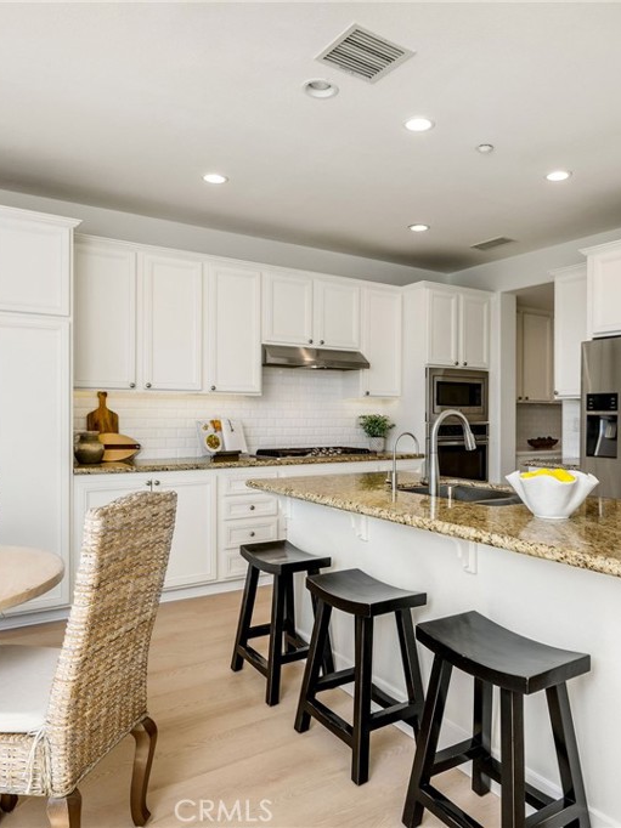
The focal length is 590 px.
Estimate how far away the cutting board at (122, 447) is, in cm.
405.9
